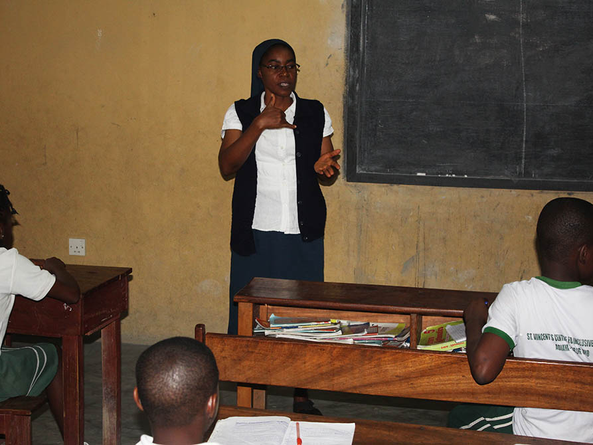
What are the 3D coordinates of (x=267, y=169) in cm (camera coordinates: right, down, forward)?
(-13, -23, 300)

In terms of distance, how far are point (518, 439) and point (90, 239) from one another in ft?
10.9

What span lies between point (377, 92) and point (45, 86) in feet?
6.70

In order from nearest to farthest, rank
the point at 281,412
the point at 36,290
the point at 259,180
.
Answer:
the point at 281,412 → the point at 36,290 → the point at 259,180

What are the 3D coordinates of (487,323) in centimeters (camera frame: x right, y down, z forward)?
(51, 27, 185)

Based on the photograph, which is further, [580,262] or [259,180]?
[259,180]

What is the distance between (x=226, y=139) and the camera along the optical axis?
301 cm

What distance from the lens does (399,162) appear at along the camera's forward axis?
156 inches

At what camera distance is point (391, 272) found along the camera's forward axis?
4.04m

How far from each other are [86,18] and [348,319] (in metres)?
2.61

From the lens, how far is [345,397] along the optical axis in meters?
3.52

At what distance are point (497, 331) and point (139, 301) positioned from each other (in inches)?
118

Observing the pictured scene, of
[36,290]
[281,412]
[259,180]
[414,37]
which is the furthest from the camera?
[414,37]

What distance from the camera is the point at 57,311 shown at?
249 cm

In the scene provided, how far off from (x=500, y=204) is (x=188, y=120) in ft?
6.16

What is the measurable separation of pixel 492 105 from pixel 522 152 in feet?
1.01

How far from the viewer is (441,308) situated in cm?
228

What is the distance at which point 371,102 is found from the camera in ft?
12.9

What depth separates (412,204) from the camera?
3.96 metres

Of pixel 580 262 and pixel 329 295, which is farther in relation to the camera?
pixel 329 295

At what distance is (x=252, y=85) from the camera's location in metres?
3.07

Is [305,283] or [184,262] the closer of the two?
[305,283]

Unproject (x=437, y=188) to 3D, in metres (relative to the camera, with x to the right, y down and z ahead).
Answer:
(0.80, -0.19, 3.93)
